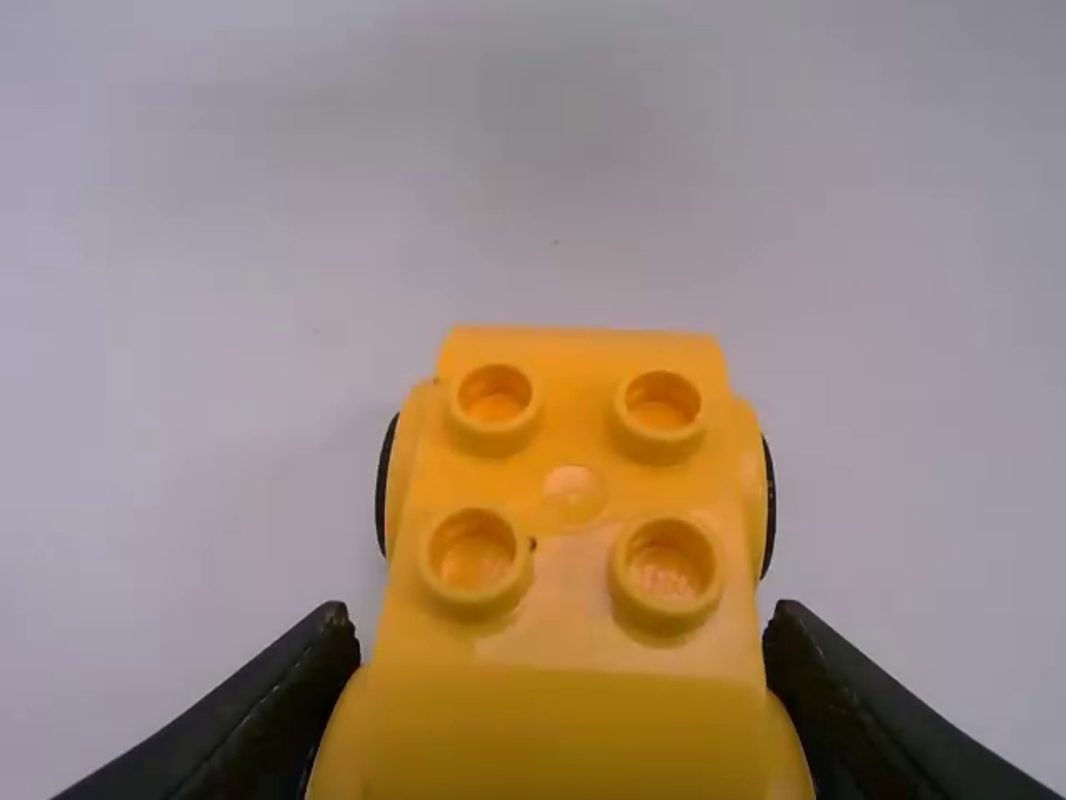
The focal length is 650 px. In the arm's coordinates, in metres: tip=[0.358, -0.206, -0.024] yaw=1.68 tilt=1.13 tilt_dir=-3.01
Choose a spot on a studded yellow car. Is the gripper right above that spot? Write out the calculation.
Studded yellow car: pixel (575, 569)
Spot straight below the gripper: (550, 642)
Error right in the image ~ 0.005 m
Error up in the image ~ -0.007 m, ignoring height (the point only appears above the landing spot because of the viewpoint)
Image right, in the arm's axes = (cos(yaw), sin(yaw)) = (cos(1.68), sin(1.68)) = (-0.109, 0.994)
Image up, in the arm's axes = (-sin(yaw), cos(yaw)) = (-0.994, -0.109)
Move = error right * image right + error up * image up = 0.005 * (-0.109, 0.994) + (-0.007) * (-0.994, -0.109) = (0.006, 0.006) m
Goal = tip + move = (0.358, -0.206) + (0.006, 0.006) = (0.364, -0.200) m
Distance to move = sqrt(0.006**2 + 0.006**2) = 0.008 m
Lined up (within 0.02 m)? 0.008 < 0.02, so yes
